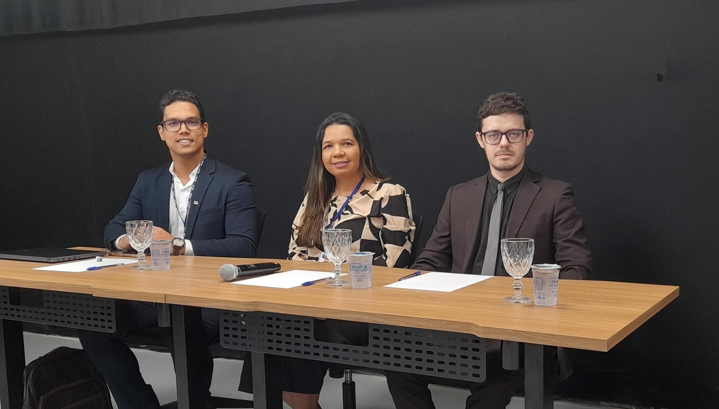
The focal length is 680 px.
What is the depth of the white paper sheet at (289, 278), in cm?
215.4
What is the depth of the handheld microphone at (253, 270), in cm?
220.3
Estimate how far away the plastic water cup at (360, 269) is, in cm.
195.5
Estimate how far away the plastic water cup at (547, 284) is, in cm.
165.2
